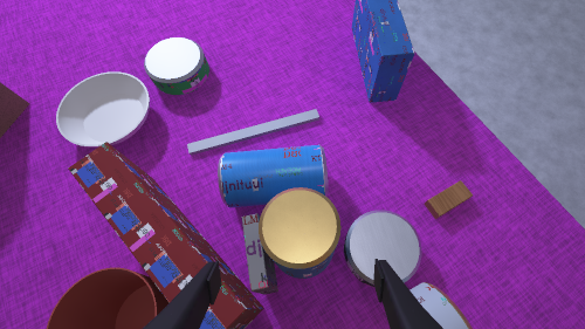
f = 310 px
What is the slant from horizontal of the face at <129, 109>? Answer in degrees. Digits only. 0
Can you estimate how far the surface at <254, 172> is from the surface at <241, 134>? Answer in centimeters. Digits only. 10.7
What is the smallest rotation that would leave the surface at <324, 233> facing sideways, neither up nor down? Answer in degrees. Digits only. 90
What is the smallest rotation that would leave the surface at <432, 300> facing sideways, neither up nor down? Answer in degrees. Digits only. 47
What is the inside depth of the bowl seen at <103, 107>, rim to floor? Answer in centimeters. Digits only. 2.4
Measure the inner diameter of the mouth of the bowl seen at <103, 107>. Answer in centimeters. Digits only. 11.4
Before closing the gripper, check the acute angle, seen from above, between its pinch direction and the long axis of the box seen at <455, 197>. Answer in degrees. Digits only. 29
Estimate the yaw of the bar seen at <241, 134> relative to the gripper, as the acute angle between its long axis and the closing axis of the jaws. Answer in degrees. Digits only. 18
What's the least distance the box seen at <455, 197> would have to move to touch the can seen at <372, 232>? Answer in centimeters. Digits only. 4.2
